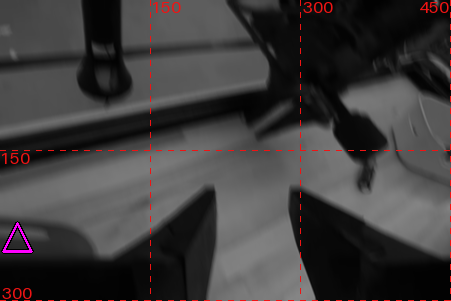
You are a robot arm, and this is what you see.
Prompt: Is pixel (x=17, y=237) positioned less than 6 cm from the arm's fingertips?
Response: no

